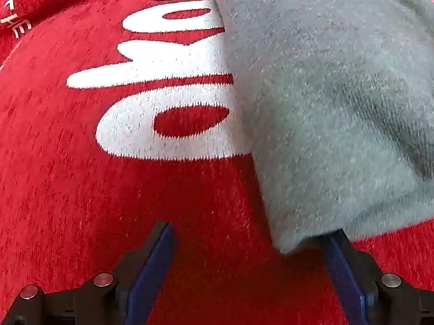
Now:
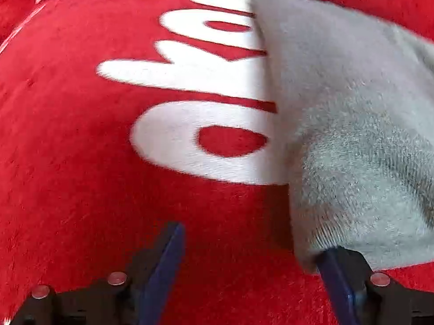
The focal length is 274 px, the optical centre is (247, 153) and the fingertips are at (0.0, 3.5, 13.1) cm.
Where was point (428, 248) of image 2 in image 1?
[433, 199]
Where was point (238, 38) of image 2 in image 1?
[196, 22]
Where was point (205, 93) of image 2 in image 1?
[164, 80]
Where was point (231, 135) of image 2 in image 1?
[190, 114]
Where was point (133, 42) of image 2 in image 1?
[96, 51]
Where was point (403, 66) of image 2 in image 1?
[372, 8]
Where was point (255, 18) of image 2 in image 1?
out of view
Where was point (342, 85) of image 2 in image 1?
[293, 40]
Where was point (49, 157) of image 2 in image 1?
[30, 172]
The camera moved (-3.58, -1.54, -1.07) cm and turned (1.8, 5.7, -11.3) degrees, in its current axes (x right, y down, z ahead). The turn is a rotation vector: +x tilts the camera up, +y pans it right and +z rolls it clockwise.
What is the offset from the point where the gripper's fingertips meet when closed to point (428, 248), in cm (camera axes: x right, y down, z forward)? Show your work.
Same point in image 1: (433, 199)
Lens distortion: too large to triangulate
Depth by eye ≈ 12.0 cm
Right of the camera ≈ 9.9 cm
Down from the camera ≈ 5.2 cm
From the fingertips = (right, down, depth) - fingertips = (9.9, 5.2, 12.0) - (0.0, 3.5, 13.1) = (9.9, 1.7, -1.1) cm
Is that point where the fingertips would close? no
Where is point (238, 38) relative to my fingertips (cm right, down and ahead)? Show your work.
Same point in image 1: (196, 22)
Lens distortion: noticeable, but triangulation still works here
Without the rotation = (196, 22) rotated by (-1.8, -5.7, 11.3) degrees = (195, 20)
Shift in x = 195 - 238 = -43 px
Pixels from centre = 195 - 247 = -52 px
Depth = (focal length × move right - pixels from centre × move ahead) / shift = (274 × (-3.58) - (-52) × (-1.07)) / (-43) = (-980.92 - 55.64) / (-43) = -1036.56 / (-43) = 24.1 cm
Right of the camera ≈ -0.8 cm
Down from the camera ≈ -10.8 cm
From the fingertips = (right, down, depth) - fingertips = (-0.8, -10.8, 24.1) - (0.0, 3.5, 13.1) = (-0.8, -14.3, 11.0) cm
Is that point where the fingertips would close? no
